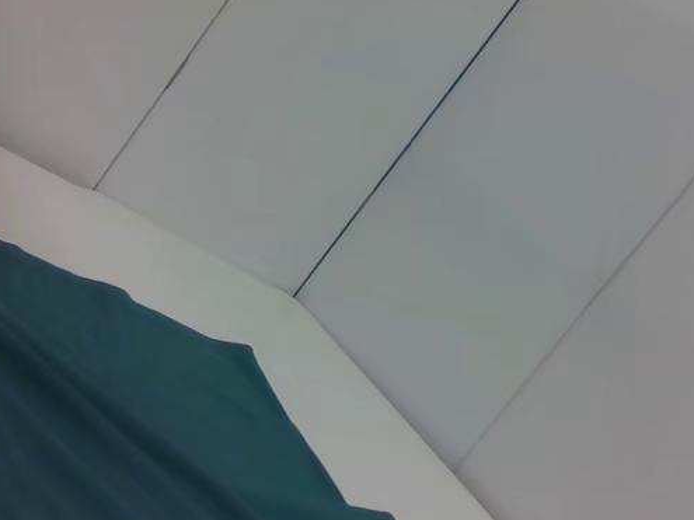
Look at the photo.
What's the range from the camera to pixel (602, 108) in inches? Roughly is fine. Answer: About 42 inches.
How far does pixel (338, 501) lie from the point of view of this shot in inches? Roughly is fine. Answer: About 27 inches.
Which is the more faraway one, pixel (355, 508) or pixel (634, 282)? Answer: Pixel (634, 282).
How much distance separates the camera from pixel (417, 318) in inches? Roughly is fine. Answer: About 45 inches.
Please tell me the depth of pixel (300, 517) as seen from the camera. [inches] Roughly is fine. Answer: About 23 inches.
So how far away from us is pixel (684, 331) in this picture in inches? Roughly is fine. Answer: About 36 inches.
